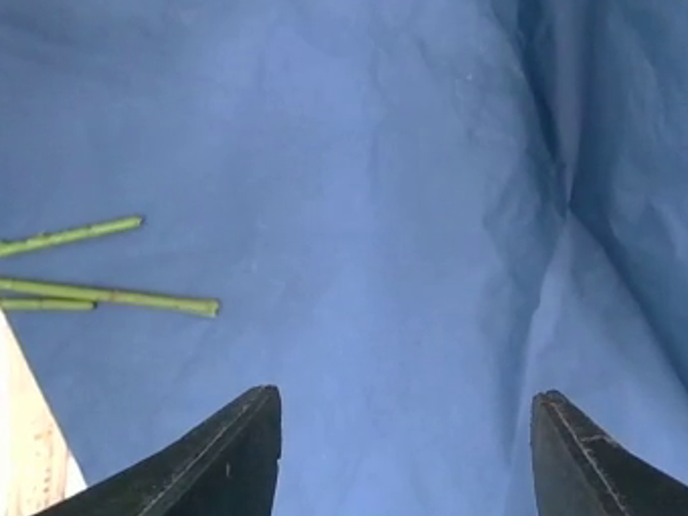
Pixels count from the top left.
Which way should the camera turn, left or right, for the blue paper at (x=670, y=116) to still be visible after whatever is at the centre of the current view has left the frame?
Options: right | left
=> right
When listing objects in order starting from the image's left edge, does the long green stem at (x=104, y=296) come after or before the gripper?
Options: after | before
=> before
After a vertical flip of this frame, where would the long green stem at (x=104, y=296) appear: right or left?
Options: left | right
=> left
